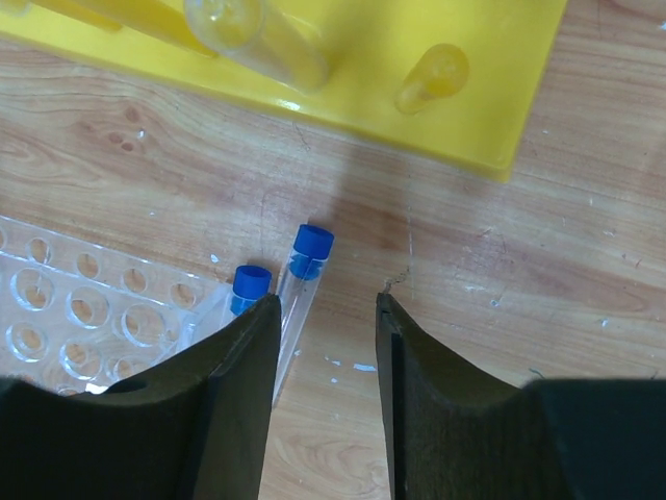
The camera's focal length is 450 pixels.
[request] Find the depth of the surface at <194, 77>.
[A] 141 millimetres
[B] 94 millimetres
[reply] [A]
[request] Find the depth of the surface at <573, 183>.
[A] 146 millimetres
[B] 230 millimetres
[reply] [A]
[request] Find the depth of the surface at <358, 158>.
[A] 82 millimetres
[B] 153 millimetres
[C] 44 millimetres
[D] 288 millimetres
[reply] [B]
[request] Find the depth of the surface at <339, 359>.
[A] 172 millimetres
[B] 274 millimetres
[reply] [A]
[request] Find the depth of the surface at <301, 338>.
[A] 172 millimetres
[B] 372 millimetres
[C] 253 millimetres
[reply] [A]
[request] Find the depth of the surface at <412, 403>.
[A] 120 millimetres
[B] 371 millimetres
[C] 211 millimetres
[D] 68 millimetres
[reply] [D]
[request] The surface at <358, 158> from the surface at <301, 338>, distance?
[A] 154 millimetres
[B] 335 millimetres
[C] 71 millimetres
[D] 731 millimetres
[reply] [C]
